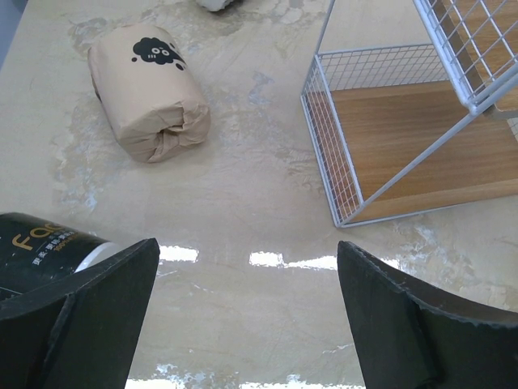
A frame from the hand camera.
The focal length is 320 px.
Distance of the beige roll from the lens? Around 31.0 centimeters.
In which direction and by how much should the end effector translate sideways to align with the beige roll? Should be 9.7 centimeters to the left.
